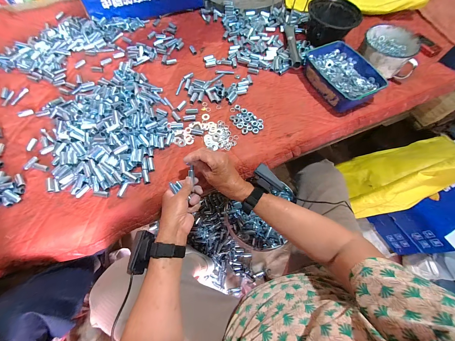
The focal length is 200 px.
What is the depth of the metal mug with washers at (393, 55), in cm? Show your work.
Opposite edges: (357, 49), (420, 49)
True size ≈ 18.9 cm
Size in pixels = 420 − 357 = 63 px
Distance from the camera = focal length × true size / size in pixels = 200 × 18.9 / 63 = 60.0 cm
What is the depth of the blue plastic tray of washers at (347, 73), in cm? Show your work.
Opposite edges: (315, 48), (366, 102)
True size ≈ 21.6 cm
Size in pixels = √((366 − 315)² + (102 − 48)²) = 74 px
Distance from the camera = focal length × true size / size in pixels = 200 × 21.6 / 74 = 58.4 cm
